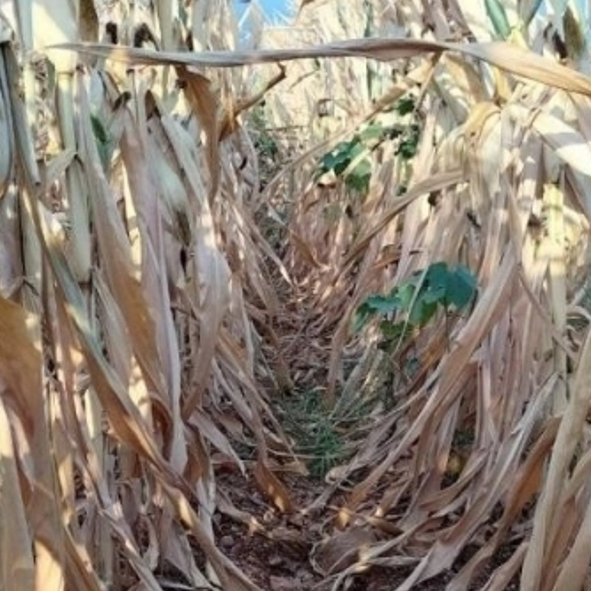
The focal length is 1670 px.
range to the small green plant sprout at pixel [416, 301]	2.72 m
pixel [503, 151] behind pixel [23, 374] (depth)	1.04 m
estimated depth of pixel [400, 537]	2.65 m
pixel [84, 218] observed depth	2.04 m
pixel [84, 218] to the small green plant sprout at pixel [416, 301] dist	0.82 m
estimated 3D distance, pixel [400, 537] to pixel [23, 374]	1.25 m
